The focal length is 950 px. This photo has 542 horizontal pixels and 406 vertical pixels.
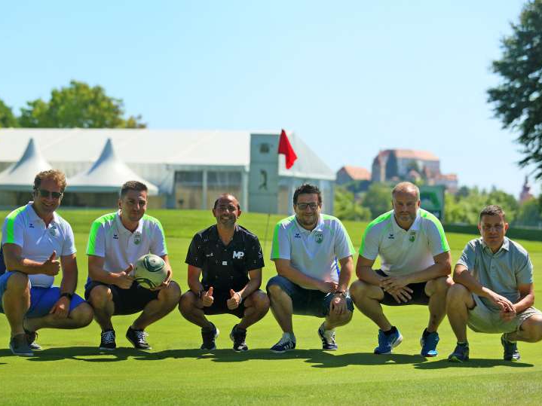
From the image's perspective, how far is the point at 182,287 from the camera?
16.8 meters

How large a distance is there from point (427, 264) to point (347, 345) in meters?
1.25

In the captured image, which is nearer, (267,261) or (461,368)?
(461,368)

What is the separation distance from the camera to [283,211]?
67.4m

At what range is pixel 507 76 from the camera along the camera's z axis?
53.5 m

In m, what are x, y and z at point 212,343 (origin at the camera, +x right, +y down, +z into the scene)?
(-0.59, 1.42, 9.63)

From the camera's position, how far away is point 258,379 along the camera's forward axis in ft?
23.9

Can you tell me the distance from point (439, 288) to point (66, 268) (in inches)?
144

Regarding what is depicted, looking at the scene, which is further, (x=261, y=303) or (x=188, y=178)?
(x=188, y=178)

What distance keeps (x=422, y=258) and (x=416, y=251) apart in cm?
10

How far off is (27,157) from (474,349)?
54915 millimetres

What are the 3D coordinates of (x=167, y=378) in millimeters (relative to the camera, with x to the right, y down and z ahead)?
(-797, 1356, 7355)

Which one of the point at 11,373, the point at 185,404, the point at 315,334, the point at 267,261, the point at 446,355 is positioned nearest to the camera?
the point at 185,404

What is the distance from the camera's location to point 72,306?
9.21m

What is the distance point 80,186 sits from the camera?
186 feet

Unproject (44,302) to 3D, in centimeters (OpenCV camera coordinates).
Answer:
(-218, 96, 914)

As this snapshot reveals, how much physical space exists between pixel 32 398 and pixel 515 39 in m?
51.1

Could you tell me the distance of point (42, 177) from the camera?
9.05m

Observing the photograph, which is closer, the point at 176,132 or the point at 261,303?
the point at 261,303

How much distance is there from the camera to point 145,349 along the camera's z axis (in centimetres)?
945

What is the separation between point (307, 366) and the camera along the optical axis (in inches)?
323

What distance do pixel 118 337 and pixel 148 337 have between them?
39cm

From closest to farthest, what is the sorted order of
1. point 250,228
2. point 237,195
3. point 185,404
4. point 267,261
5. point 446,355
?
1. point 185,404
2. point 446,355
3. point 267,261
4. point 250,228
5. point 237,195
